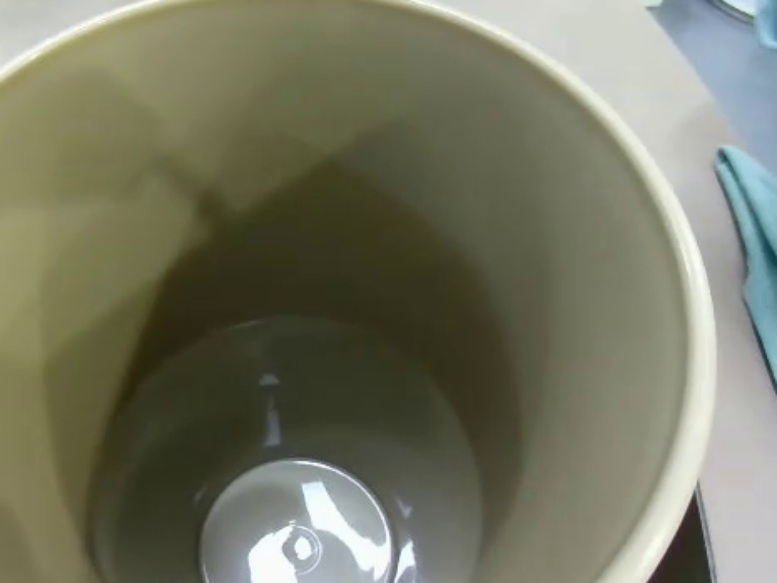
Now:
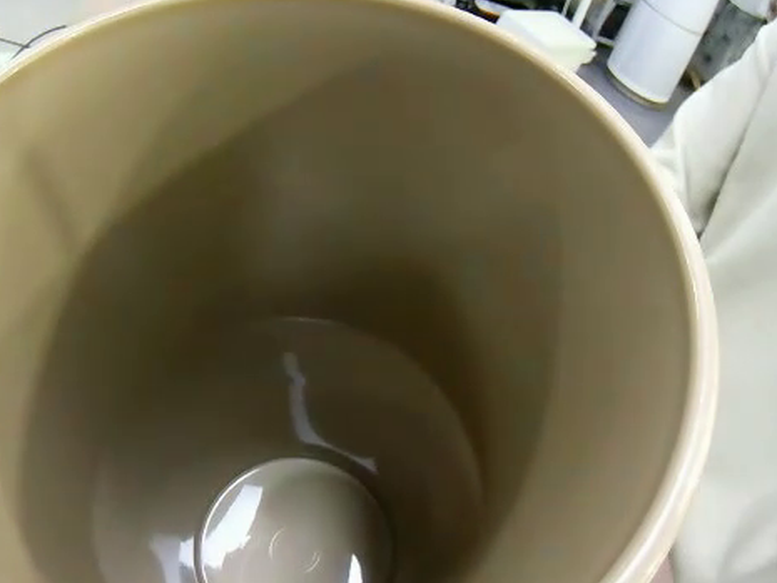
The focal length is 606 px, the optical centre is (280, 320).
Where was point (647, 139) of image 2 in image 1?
[753, 53]
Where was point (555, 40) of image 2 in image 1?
out of view
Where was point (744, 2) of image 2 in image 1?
out of view
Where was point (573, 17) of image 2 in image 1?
out of view
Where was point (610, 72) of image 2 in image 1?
out of view
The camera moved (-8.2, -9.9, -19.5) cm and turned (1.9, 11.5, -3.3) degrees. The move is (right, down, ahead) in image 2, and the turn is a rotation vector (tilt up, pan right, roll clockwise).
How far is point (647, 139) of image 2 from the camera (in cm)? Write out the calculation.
In image 1: (753, 53)
Lens distortion: too large to triangulate
Estimated depth ≈ 243.6 cm
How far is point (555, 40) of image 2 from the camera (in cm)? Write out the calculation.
In image 1: out of view, so can't triangulate
Estimated depth ≈ 225.0 cm
